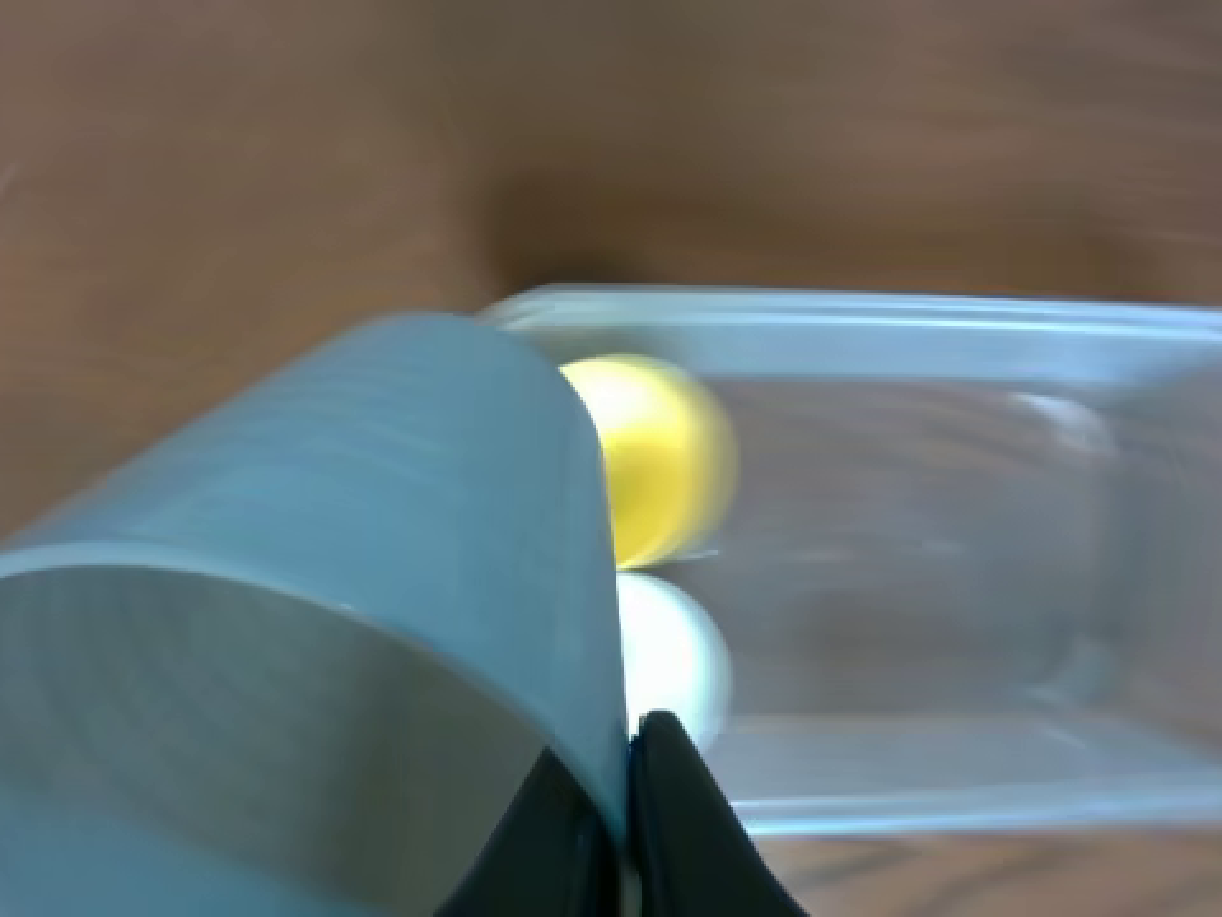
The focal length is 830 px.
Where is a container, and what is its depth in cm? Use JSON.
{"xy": [1022, 576], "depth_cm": 39.9}
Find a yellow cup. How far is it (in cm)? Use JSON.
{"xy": [655, 411], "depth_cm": 29.9}
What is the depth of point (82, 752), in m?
0.096
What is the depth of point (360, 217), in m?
0.378
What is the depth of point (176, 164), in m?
0.371
